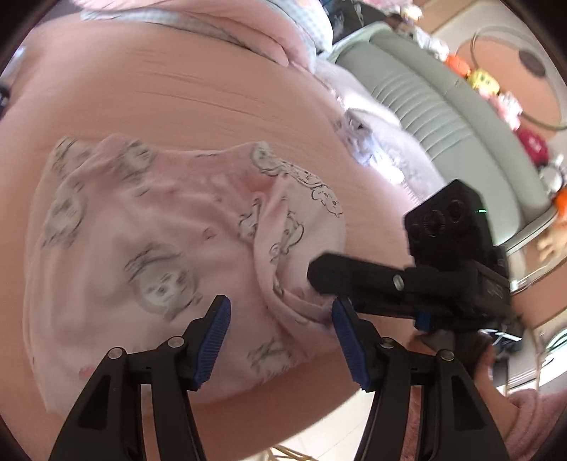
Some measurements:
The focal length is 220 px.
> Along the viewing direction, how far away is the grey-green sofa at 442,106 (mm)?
It's about 637 mm away.
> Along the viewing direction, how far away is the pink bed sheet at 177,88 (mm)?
It's about 198 mm away.
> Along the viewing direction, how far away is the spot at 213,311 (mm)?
It's about 95 mm away.
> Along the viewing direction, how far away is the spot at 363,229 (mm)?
It's about 263 mm away.
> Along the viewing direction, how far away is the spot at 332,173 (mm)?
It's about 287 mm away.
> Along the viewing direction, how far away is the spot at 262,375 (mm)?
It's about 118 mm away.
